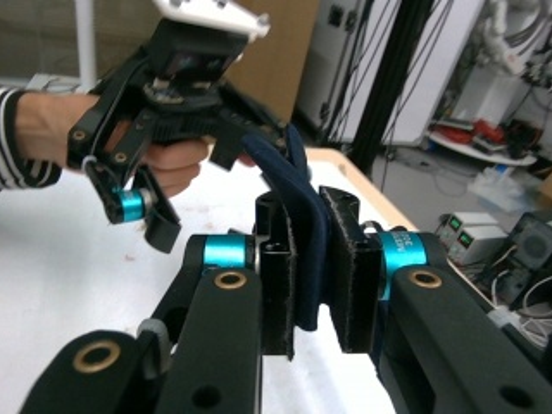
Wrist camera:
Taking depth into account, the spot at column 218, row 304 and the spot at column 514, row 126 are 3.48 metres apart.
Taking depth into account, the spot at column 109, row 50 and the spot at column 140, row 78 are 2.54 metres apart.
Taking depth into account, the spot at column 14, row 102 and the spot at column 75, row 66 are 2.68 metres apart.
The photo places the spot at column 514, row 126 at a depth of 2.93 metres.
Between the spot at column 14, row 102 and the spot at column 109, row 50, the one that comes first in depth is the spot at column 14, row 102.
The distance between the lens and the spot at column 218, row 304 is 0.06 metres.
